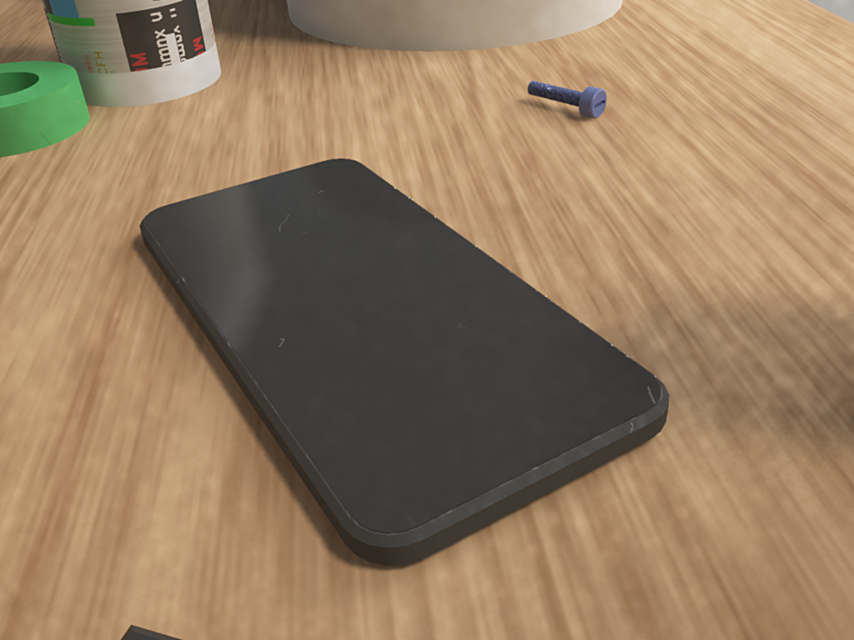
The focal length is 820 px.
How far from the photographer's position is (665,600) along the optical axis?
0.466ft

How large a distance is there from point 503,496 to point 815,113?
239mm

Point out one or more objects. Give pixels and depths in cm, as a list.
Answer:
- bolt (585, 100): 31.7 cm

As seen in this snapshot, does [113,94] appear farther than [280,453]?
Yes

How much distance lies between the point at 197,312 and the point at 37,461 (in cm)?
5.3

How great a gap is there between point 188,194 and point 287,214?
0.176ft

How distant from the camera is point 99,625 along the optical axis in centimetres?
14.3

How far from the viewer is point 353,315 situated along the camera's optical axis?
20.4 cm

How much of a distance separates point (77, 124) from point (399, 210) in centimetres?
16.9

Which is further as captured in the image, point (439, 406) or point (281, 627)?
point (439, 406)

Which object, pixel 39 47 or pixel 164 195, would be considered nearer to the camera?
pixel 164 195

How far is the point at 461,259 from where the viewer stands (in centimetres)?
22.3

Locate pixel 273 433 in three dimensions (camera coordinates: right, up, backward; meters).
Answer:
(-0.033, -0.025, -0.178)

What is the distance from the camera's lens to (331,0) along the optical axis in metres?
0.410

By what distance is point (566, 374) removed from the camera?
181mm

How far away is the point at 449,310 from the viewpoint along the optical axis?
0.203 meters

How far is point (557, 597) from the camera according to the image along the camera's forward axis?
144 mm

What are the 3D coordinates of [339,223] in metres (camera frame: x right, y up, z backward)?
(-0.026, 0.029, -0.244)
